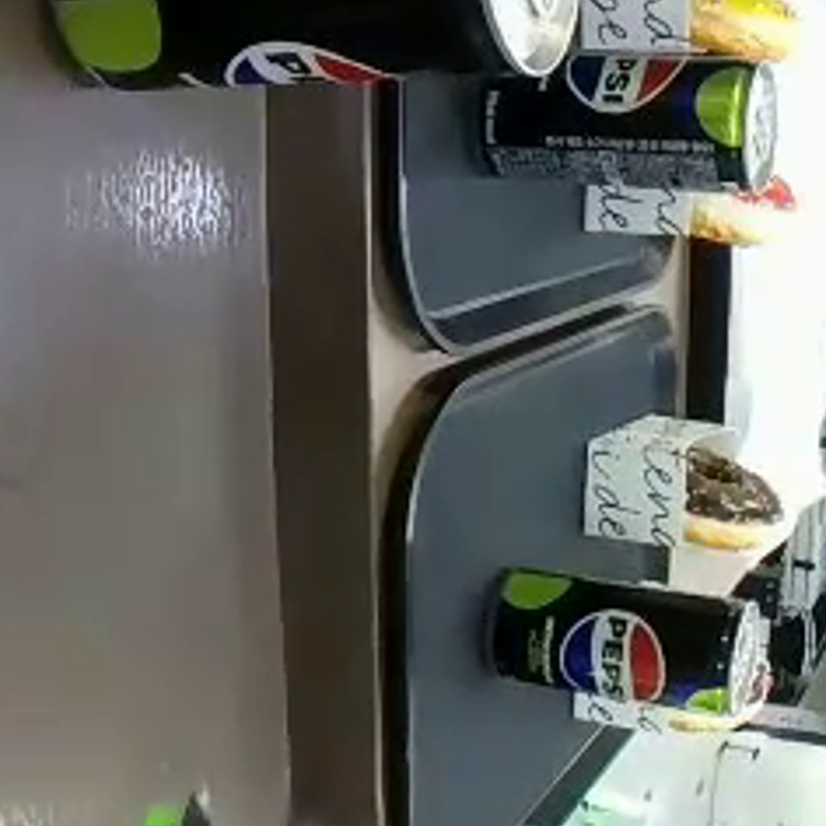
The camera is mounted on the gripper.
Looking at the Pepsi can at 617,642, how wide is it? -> Just about 2.0 inches.
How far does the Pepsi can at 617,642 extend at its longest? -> 4.8 inches.
